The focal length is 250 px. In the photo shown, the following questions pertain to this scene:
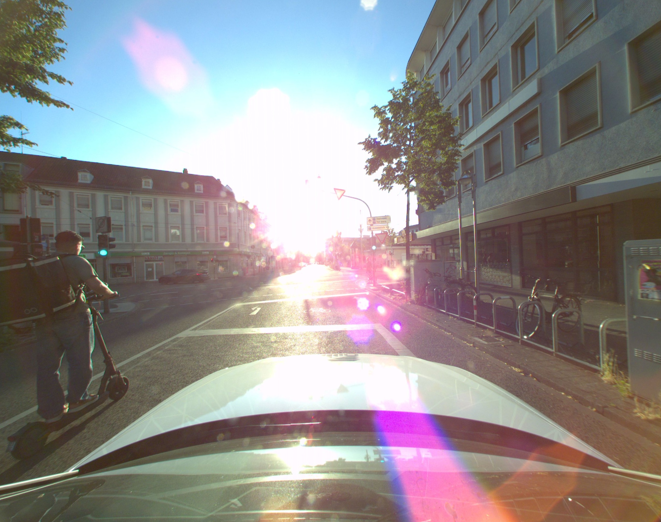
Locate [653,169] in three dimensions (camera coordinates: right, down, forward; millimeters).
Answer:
(6312, -1750, 4709)

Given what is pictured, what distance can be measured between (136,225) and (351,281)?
28.4 meters

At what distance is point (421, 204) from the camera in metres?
11.5

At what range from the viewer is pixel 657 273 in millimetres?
2332

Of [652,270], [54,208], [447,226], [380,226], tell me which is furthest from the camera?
[54,208]

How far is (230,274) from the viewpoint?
35598mm

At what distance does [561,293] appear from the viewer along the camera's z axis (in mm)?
4834

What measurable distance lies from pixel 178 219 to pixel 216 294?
24.5m

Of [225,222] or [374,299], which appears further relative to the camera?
[225,222]

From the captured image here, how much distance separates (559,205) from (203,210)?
36701 mm

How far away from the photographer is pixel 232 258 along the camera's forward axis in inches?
1407

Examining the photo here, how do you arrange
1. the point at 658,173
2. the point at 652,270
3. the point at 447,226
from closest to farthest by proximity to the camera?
1. the point at 652,270
2. the point at 658,173
3. the point at 447,226

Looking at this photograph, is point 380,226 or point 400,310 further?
point 380,226

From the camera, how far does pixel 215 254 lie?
32.8 metres

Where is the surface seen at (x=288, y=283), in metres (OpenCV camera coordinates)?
(-3.29, 1.76, 19.50)

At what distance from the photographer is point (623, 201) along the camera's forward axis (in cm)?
642

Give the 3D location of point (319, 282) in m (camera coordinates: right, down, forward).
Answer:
(-0.87, 1.69, 20.19)

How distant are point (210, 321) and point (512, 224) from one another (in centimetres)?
1174

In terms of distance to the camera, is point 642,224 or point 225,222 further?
point 225,222

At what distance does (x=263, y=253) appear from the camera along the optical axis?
176 feet

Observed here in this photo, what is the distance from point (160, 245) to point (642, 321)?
3859cm

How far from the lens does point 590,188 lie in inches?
231

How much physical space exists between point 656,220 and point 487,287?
550cm
